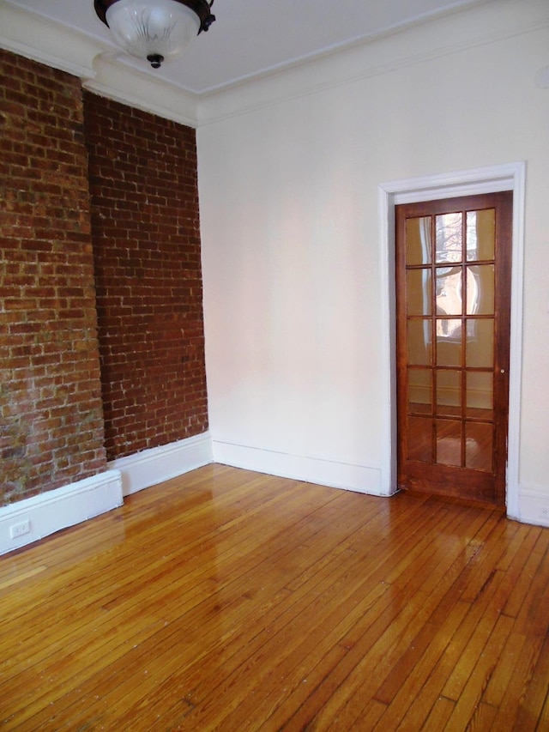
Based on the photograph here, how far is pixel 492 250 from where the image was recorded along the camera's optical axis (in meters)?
3.64

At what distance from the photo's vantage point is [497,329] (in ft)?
12.0

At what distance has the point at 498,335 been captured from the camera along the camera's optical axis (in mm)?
3670

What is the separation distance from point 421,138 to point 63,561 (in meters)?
3.64

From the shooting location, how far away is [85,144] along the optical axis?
3887 mm

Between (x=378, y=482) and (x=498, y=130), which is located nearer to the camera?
(x=498, y=130)

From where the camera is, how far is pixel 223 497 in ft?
13.9

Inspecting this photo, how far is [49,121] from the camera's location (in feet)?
11.7

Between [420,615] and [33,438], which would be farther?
[33,438]

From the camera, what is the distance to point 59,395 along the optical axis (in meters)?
3.71

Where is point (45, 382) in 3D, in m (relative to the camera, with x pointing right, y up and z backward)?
(-1.55, -0.11, -3.62)

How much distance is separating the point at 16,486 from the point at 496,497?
326cm

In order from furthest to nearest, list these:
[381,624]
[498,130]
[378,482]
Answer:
[378,482], [498,130], [381,624]

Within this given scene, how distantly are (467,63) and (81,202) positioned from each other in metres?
2.76

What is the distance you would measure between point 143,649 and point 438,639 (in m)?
1.34

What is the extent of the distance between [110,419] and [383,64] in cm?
332

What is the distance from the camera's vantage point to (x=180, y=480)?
4676 mm

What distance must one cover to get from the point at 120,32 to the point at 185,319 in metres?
2.91

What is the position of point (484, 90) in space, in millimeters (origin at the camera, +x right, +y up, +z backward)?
(1348, 1769, -3438)

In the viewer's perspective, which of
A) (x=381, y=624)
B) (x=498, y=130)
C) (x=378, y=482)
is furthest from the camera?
(x=378, y=482)

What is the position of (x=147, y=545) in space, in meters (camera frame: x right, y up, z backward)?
(-0.83, -1.16, -3.47)

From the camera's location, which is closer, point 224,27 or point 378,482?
point 224,27

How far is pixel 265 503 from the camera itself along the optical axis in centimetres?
409
